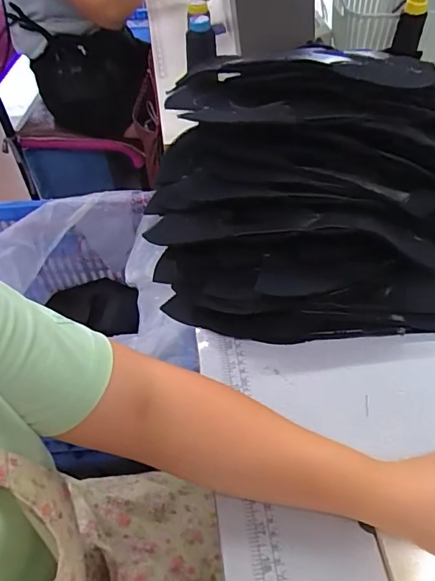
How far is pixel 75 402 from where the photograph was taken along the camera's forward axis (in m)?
0.32

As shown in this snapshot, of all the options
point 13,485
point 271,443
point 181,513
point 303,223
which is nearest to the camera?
point 13,485

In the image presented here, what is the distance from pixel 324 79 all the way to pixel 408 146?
10.8 centimetres

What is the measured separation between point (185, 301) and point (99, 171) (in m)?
0.85

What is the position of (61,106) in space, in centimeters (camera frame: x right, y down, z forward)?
(-39.0, -46.0, 112.1)

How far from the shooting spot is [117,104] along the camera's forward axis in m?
1.07

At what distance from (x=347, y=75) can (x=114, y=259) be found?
579mm

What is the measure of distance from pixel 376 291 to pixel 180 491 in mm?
350

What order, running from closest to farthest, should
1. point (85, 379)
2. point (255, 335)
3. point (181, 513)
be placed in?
point (85, 379) < point (255, 335) < point (181, 513)

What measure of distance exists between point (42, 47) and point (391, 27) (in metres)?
0.75

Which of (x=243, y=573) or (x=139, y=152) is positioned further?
(x=139, y=152)

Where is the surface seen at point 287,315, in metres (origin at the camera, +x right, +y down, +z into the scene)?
(0.075, 0.027, 0.481)

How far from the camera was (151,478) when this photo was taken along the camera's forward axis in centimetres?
60.2

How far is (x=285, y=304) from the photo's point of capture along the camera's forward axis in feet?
1.47

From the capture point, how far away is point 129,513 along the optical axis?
1.782ft

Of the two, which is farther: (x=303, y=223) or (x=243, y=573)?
(x=303, y=223)

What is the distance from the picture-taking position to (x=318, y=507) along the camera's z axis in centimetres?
35.5

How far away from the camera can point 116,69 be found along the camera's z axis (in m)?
1.02

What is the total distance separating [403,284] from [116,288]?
0.64m

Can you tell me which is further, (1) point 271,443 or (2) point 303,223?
(2) point 303,223

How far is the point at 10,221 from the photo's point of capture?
86.2 cm

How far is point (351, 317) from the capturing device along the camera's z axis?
0.47 meters

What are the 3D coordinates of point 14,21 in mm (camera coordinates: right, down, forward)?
(-439, -581, 969)
